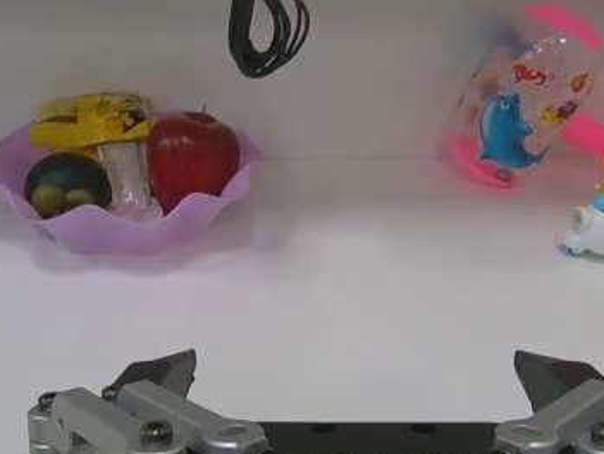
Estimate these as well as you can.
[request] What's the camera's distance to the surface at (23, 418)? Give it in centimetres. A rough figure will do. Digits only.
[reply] 37
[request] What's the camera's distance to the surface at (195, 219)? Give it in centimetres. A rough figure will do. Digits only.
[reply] 50
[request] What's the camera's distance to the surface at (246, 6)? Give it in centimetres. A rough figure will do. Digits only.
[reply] 36
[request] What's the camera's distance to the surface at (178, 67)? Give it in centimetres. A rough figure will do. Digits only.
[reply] 62
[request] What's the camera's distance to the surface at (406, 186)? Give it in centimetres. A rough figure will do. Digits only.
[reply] 63
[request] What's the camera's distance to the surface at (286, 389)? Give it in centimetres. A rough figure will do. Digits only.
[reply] 40
